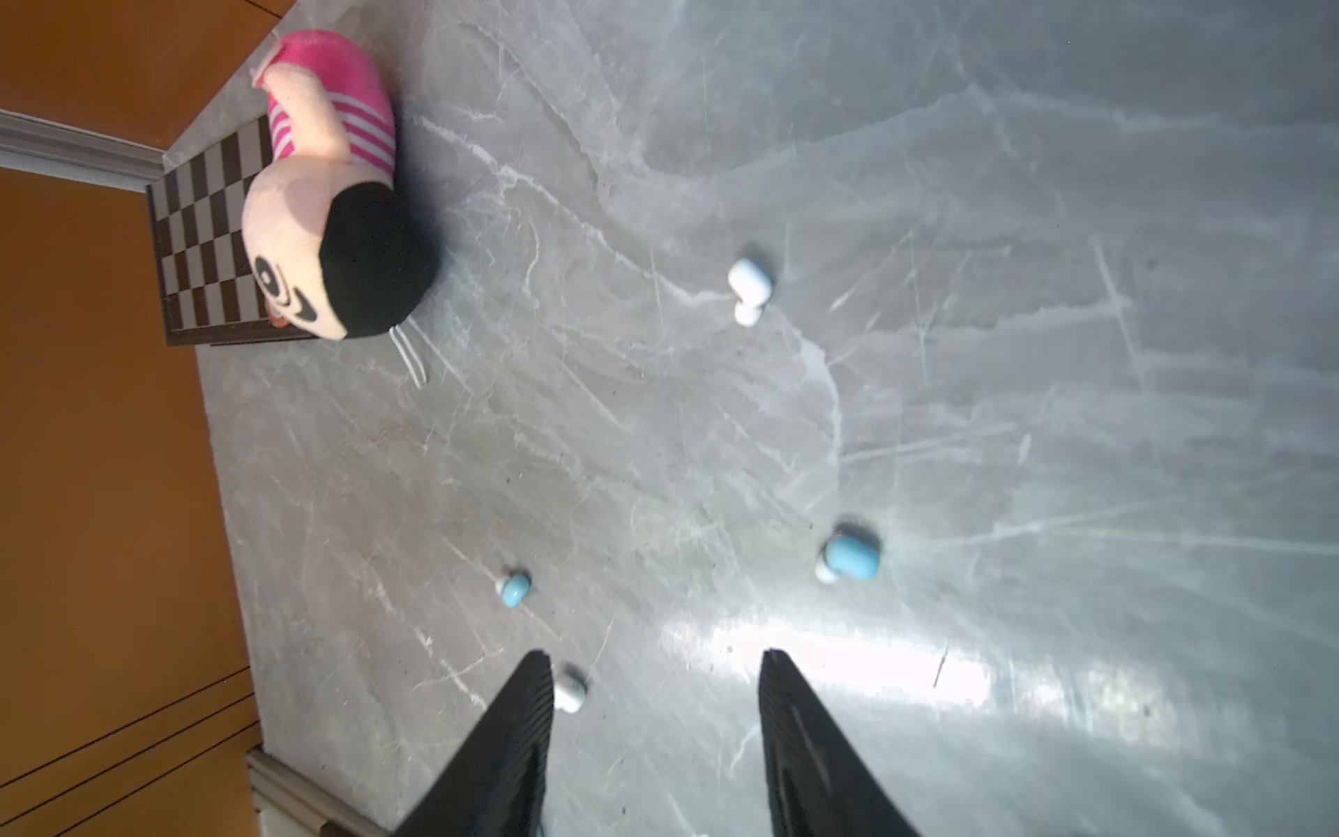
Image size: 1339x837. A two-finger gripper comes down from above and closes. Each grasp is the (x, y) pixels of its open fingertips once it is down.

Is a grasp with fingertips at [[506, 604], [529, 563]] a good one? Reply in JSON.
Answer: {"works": true}

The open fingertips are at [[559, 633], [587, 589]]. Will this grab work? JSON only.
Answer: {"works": false, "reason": "misses"}

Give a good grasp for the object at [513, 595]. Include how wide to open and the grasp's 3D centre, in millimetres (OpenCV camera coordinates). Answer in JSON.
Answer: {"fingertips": [[507, 559], [527, 615]], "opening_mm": 38, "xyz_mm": [-93, 116, 319]}

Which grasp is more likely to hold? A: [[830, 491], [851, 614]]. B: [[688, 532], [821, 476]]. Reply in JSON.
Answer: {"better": "A", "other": "misses"}

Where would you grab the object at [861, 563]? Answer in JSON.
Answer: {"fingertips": [[831, 506], [860, 598]]}

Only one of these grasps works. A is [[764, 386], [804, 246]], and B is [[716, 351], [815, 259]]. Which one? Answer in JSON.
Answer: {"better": "B", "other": "slips"}

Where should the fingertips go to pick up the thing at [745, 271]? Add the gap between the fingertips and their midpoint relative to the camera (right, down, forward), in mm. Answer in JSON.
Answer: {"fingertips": [[718, 303], [799, 283]], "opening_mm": 39, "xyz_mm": [47, -48, 217]}

